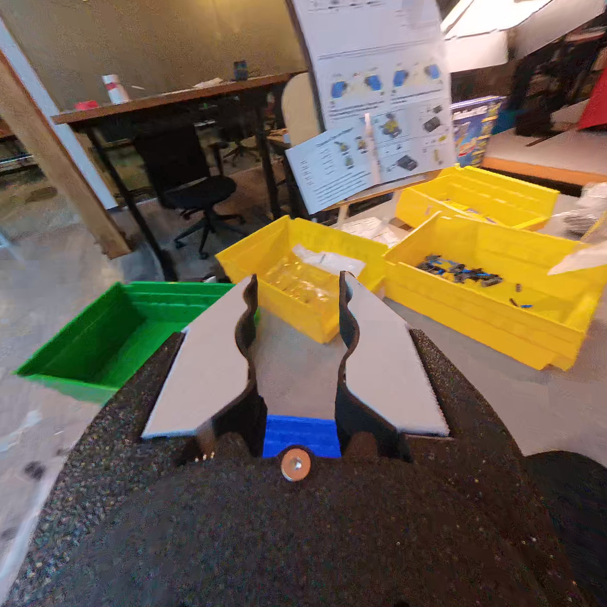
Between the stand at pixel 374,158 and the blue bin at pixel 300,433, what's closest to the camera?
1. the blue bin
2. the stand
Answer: 1
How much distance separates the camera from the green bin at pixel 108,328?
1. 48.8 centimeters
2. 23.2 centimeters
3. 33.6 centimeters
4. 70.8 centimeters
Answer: 1
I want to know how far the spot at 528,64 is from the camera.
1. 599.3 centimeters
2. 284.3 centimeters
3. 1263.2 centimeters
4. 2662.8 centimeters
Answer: 2
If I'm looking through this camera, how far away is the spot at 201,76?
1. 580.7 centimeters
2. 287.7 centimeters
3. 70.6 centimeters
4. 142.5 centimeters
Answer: 2
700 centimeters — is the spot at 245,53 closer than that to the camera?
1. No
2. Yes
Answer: 2
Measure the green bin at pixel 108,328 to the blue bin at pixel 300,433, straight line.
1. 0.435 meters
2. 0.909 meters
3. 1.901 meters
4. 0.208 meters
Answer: 1
